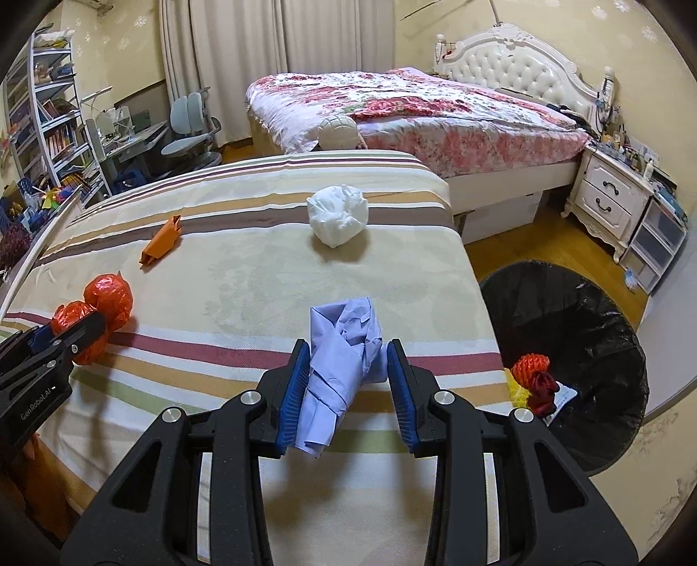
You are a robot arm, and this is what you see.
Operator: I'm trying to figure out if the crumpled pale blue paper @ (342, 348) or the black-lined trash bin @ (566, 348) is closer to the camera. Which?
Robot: The crumpled pale blue paper.
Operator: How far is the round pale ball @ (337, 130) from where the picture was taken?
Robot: 50.8 centimeters.
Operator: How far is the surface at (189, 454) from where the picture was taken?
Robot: 5.7 centimeters.
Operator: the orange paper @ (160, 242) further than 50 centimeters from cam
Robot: No.
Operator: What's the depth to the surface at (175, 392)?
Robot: 12.6 centimeters.
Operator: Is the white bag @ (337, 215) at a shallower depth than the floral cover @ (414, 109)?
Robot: Yes.
